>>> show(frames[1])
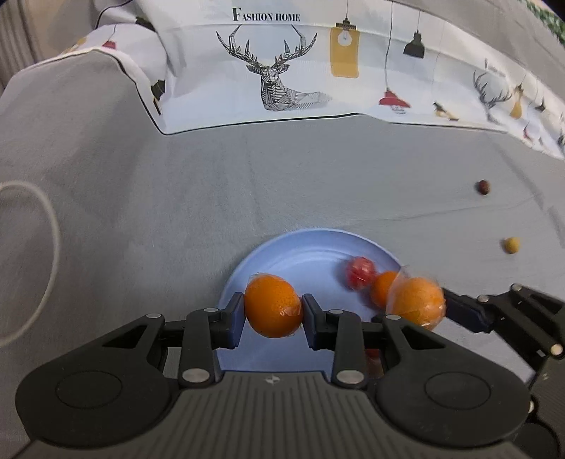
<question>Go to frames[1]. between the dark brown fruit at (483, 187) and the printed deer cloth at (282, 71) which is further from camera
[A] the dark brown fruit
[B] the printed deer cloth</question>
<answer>B</answer>
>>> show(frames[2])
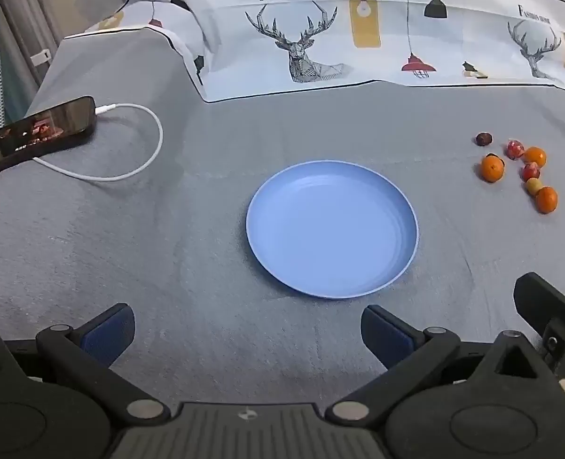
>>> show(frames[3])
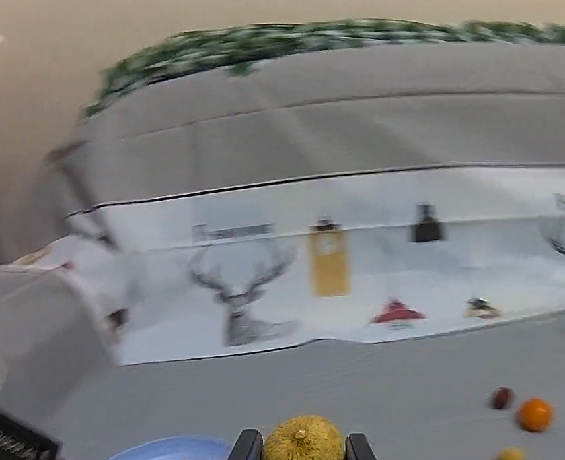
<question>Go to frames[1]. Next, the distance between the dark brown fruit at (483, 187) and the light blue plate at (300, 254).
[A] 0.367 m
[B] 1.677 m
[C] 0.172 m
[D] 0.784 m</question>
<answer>A</answer>
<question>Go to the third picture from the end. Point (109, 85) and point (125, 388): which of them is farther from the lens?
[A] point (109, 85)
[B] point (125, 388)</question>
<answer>A</answer>
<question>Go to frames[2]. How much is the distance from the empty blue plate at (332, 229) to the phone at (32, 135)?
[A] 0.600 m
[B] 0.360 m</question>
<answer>B</answer>
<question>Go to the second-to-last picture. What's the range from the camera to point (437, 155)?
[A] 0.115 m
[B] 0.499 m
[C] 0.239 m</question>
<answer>B</answer>
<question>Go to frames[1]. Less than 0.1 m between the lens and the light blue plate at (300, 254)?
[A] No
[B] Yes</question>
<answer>A</answer>
